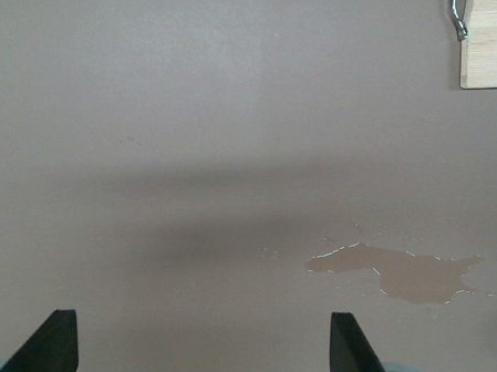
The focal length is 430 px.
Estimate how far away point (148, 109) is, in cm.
52.8
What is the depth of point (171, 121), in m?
0.532
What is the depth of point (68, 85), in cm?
52.0
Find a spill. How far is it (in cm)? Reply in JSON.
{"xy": [412, 277], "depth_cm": 57.5}
